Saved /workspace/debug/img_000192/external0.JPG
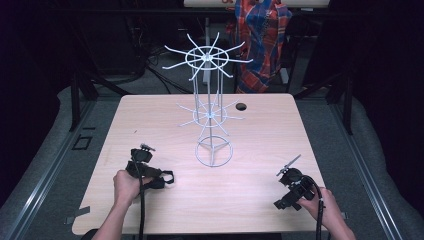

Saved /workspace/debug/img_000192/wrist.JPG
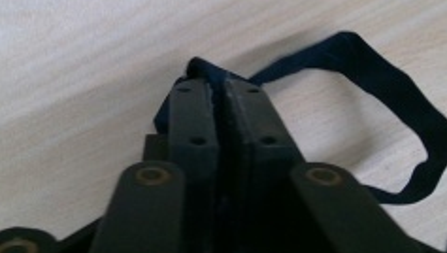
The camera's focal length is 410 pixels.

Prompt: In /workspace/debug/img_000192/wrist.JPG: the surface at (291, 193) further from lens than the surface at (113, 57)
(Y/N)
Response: N

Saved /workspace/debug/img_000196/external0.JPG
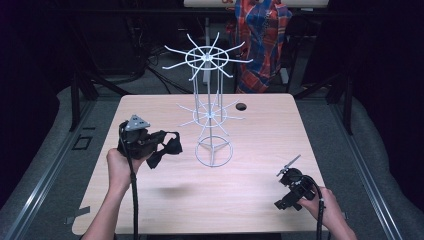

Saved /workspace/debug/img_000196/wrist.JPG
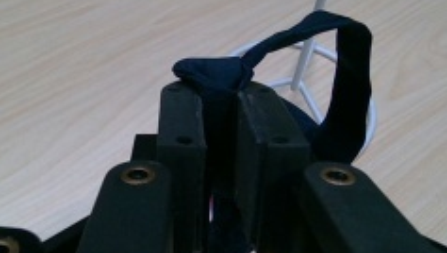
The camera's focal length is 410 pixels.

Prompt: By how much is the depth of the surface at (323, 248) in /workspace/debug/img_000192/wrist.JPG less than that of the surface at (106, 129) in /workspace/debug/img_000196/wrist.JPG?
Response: 10.3 in

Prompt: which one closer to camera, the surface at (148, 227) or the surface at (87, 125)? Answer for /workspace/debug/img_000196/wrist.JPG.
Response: the surface at (148, 227)

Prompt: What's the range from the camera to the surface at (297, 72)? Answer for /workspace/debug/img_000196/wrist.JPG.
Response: 13.2 in

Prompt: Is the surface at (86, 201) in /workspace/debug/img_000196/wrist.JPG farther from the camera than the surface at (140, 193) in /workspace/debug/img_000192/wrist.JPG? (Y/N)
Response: Y

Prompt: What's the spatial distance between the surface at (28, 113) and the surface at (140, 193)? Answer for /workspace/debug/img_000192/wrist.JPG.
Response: 2.5 in

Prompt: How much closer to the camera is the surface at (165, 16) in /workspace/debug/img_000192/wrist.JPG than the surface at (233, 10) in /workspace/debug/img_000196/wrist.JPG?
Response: 11.4 in

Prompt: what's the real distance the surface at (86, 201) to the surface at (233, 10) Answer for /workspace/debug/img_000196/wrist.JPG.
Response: 9.3 in

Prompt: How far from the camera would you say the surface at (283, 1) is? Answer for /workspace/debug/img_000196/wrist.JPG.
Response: 16.8 in

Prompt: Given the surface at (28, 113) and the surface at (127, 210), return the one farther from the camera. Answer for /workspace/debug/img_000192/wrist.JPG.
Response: the surface at (28, 113)

